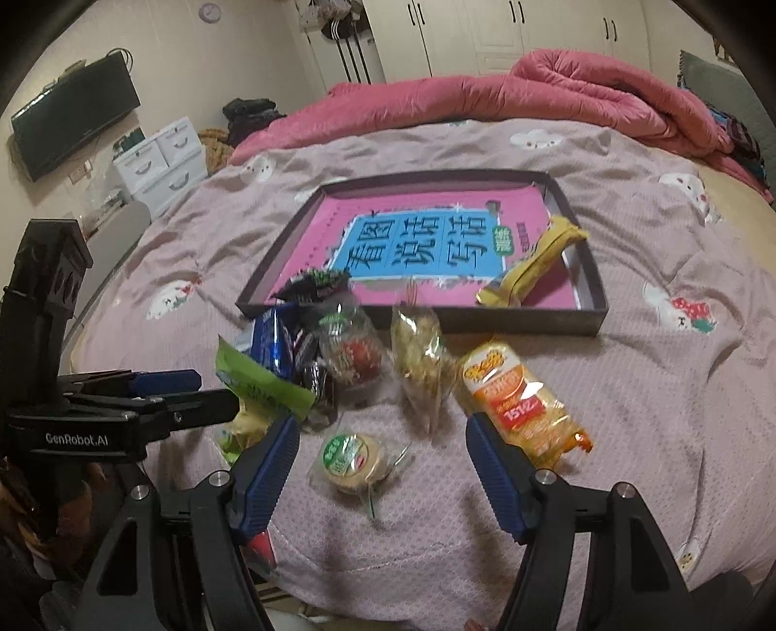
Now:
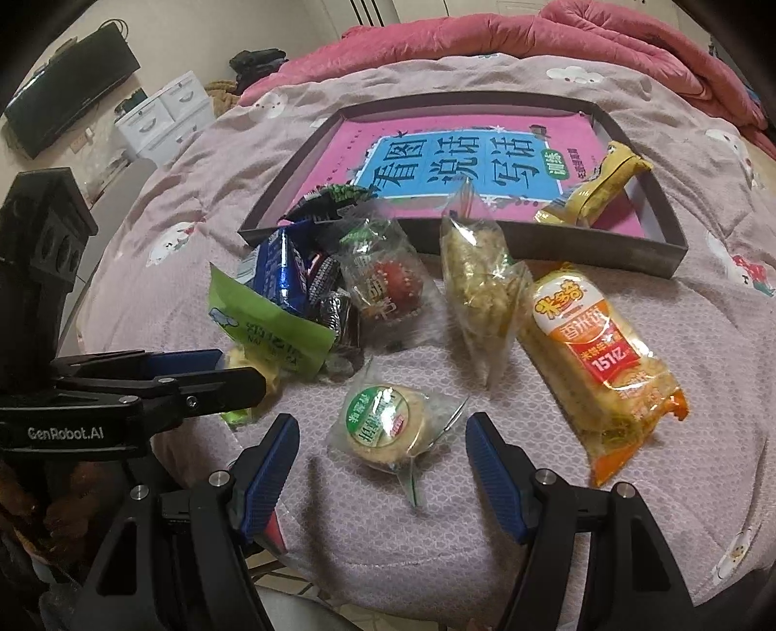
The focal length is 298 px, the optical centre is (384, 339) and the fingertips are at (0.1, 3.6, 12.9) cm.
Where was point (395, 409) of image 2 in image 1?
[358, 449]
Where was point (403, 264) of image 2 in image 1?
[366, 342]
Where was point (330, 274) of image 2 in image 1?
[311, 347]
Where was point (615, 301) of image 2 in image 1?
[538, 362]
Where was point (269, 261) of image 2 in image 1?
[264, 335]
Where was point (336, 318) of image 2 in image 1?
[316, 383]
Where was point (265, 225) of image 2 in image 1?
[258, 300]
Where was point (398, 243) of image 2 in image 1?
[363, 326]
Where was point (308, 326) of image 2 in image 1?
[295, 389]
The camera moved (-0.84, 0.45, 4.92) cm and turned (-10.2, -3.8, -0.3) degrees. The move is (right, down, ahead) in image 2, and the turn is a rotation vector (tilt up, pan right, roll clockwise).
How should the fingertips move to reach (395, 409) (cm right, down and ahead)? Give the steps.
In image 1: (358, 449)
Lens distortion: too large to triangulate
Depth by eye ≈ 11.6 cm
Right of the camera = (x - centre x) · depth / focal length = (395 - 384) · 11.6 / 298 = 0.4 cm
Down from the camera = (y - centre y) · depth / focal length = (409 - 339) · 11.6 / 298 = 2.7 cm
From the fingertips = (right, down, depth) - fingertips = (0.4, 2.7, 11.6) - (0.1, 3.6, 12.9) = (0.3, -0.9, -1.3) cm
Between the fingers? maybe
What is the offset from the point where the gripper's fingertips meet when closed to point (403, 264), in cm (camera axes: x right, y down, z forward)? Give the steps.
In image 1: (366, 342)
Lens distortion: too large to triangulate
Depth by eye ≈ 13.9 cm
Right of the camera = (x - centre x) · depth / focal length = (403 - 384) · 13.9 / 298 = 0.9 cm
Down from the camera = (y - centre y) · depth / focal length = (264 - 339) · 13.9 / 298 = -3.5 cm
From the fingertips = (right, down, depth) - fingertips = (0.9, -3.5, 13.9) - (0.1, 3.6, 12.9) = (0.8, -7.1, 1.0) cm
Between the fingers? no
